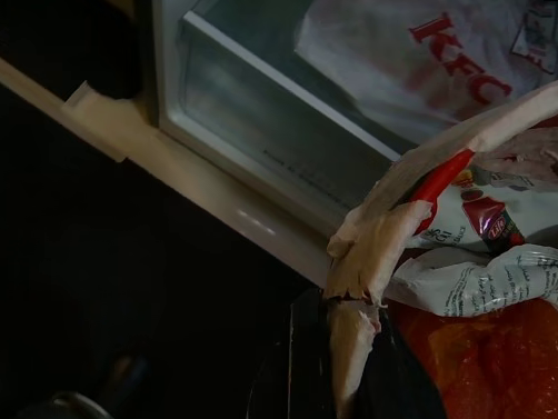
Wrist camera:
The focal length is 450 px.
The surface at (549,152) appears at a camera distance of 13 cm.
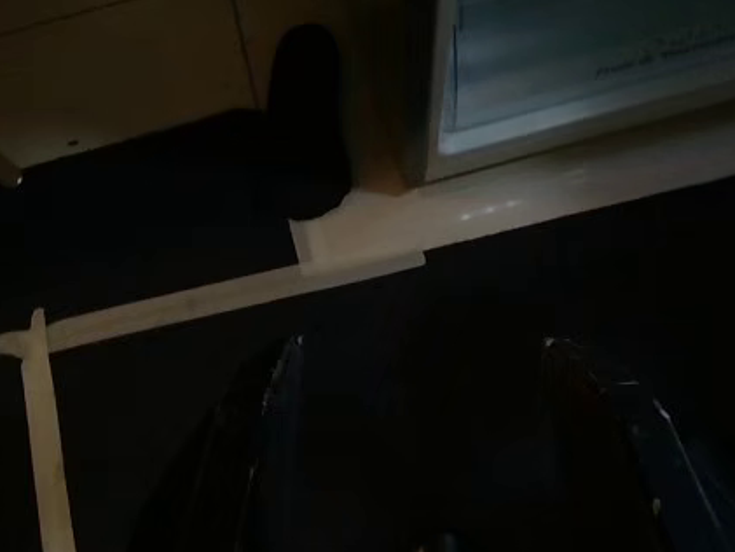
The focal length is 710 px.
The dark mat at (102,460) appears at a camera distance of 77 cm.
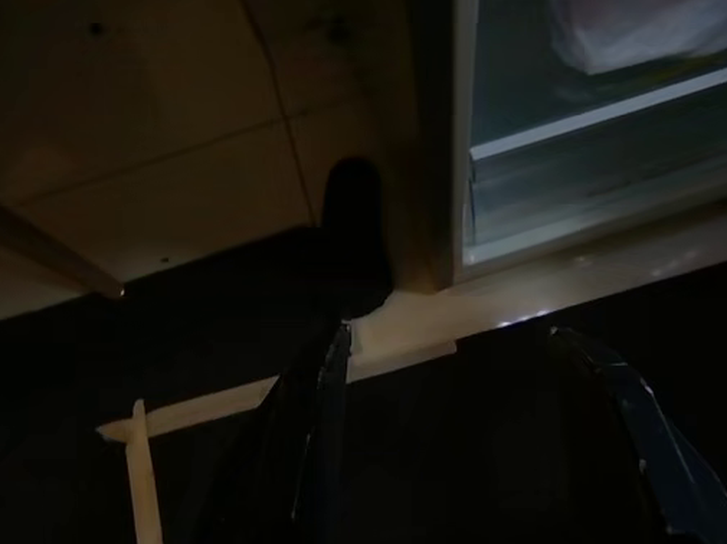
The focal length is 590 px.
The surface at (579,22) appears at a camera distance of 50 cm.
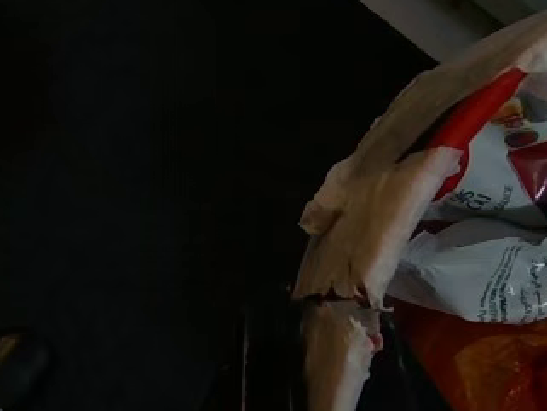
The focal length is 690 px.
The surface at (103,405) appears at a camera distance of 71 cm.
